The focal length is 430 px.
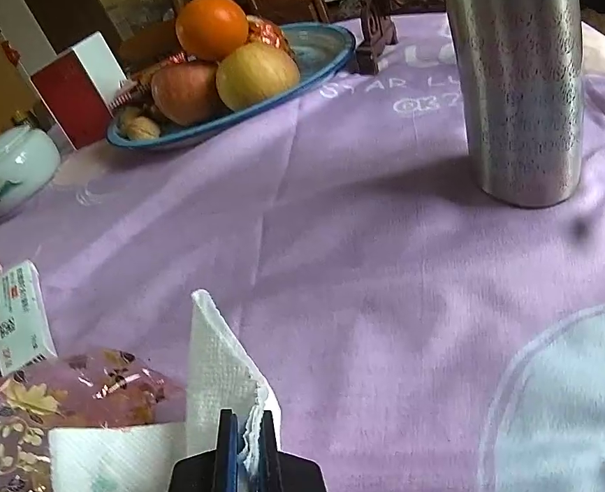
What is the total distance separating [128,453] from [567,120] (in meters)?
0.25

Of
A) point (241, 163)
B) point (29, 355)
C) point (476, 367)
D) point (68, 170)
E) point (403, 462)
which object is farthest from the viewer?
point (68, 170)

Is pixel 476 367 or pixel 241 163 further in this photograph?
pixel 241 163

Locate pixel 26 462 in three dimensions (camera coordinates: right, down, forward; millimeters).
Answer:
(-111, 85, 132)

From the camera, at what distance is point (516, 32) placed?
16.9cm

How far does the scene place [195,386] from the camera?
0.13m

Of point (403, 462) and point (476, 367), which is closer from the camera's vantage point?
point (403, 462)

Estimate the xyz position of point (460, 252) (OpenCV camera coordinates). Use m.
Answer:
(0.080, 0.001, 0.207)

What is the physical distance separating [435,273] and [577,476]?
11.4cm

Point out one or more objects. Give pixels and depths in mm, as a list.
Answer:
- steel bottle (516, 21): 165 mm
- folded white paper towel (220, 369): 129 mm

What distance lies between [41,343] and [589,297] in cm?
29.6

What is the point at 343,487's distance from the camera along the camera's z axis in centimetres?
13.6

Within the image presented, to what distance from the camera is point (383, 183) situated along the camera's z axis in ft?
0.88

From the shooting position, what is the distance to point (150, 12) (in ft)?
7.82

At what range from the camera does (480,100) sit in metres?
0.21

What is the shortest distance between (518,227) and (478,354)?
8.3 cm

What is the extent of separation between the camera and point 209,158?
34.7 centimetres

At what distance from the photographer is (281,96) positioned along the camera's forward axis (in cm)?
38.1
